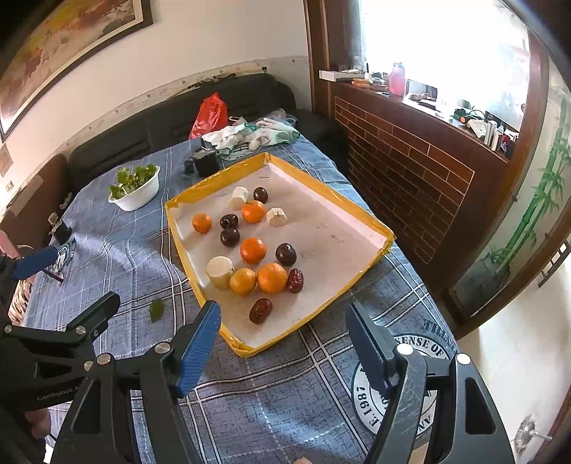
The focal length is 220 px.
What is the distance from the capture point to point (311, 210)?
0.352 metres

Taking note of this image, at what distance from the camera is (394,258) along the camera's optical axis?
0.278 m

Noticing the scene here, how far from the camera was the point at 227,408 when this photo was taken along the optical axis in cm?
18.0

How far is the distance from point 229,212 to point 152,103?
5.330 feet

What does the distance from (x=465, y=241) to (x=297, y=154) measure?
2.373 ft

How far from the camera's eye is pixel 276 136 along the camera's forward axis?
49.3 cm

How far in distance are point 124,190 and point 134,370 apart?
50.4 cm

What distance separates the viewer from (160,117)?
1.194 m

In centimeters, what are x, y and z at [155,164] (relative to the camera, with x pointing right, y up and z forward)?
(-40.7, 26.5, 58.5)

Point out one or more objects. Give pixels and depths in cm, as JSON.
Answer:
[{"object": "loose leaf", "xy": [156, 309], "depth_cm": 27.2}, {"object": "black cup", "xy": [206, 162], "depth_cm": 46.7}]

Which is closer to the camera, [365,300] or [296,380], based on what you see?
[296,380]

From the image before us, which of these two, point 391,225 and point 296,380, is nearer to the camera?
point 296,380

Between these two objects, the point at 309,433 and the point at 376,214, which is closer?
the point at 309,433

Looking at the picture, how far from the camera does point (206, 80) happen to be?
1.253 metres

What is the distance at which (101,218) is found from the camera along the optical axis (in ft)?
1.472

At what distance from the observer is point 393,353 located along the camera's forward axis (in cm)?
6.9

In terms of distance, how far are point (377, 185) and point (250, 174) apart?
2.723ft

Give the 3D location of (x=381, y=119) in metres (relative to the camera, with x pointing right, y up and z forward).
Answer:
(0.448, 0.573, 0.795)
